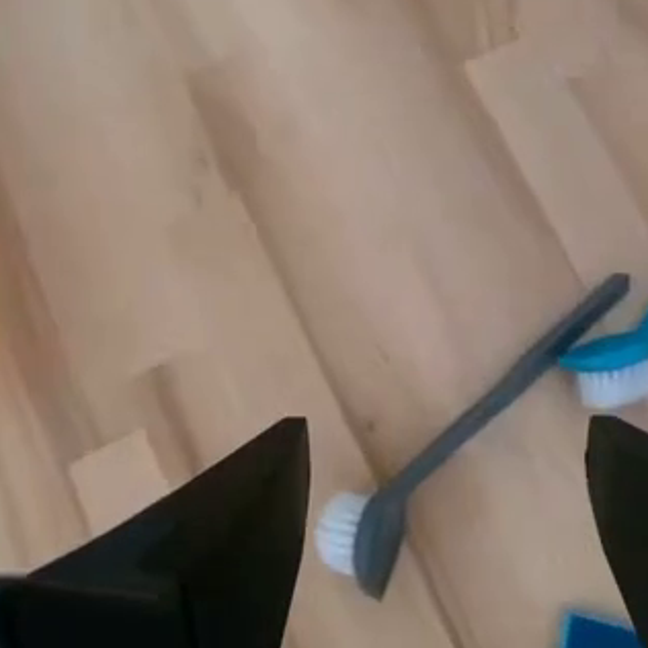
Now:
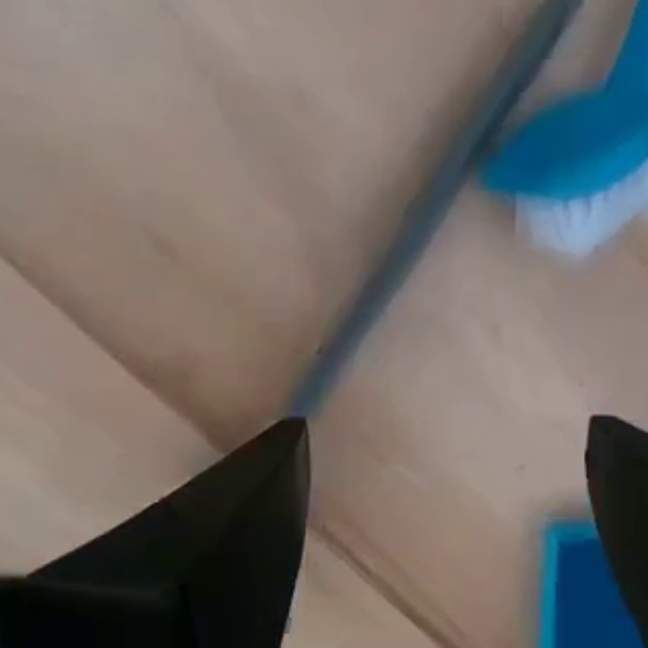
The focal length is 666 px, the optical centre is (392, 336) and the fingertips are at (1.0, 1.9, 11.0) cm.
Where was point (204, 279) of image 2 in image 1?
[398, 377]
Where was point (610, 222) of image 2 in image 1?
[626, 393]
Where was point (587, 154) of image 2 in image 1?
[615, 351]
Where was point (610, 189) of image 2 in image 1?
[625, 371]
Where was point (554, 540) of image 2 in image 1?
[569, 625]
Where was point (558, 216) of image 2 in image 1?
[595, 380]
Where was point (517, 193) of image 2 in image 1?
[576, 367]
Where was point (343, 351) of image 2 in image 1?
[459, 435]
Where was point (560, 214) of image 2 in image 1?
[596, 379]
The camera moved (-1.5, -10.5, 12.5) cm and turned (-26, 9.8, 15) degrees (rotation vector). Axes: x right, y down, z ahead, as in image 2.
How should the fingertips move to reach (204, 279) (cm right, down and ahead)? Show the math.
In image 1: (398, 377)
Lens distortion: small
With the camera's turn undone = (398, 377) rotated by (26, -9.8, -15) degrees = (247, 75)
Disparity in y = 75 - 279 = -204 px
Pixels from centre = 75 - 336 = -261 px
Depth = (focal length × move down - pixels from centre × move ahead) / disparity = (666 × (-10.5) - (-261) × 12.5) / (-204) = (-6993 - (-3262.5)) / (-204) = -3730.5 / (-204) = 18.3 cm
Right of the camera = (x - centre x) × depth / focal length = (204 - 392) × 18.3 / 666 = -5.2 cm
Down from the camera = (y - centre y) × depth / focal length = (279 - 336) × 18.3 / 666 = -1.6 cm
Offset = (right, down, depth) - fingertips = (-5.2, -1.6, 18.3) - (1.0, 1.9, 11.0) = (-6.2, -3.5, 7.3) cm
Between the fingers? no
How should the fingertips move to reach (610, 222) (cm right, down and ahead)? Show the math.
In image 1: (626, 393)
Lens distortion: small
With the camera's turn undone = (626, 393) rotated by (26, -9.8, -15) degrees = (484, 34)
Disparity in y = 34 - 222 = -188 px
Pixels from centre = 34 - 336 = -302 px
Depth = (focal length × move down - pixels from centre × move ahead) / disparity = (666 × (-10.5) - (-302) × 12.5) / (-188) = (-6993 - (-3775)) / (-188) = -3218 / (-188) = 17.1 cm
Right of the camera = (x - centre x) × depth / focal length = (610 - 392) × 17.1 / 666 = 5.6 cm
Down from the camera = (y - centre y) × depth / focal length = (222 - 336) × 17.1 / 666 = -2.9 cm
Offset = (right, down, depth) - fingertips = (5.6, -2.9, 17.1) - (1.0, 1.9, 11.0) = (4.6, -4.8, 6.1) cm
Between the fingers? no
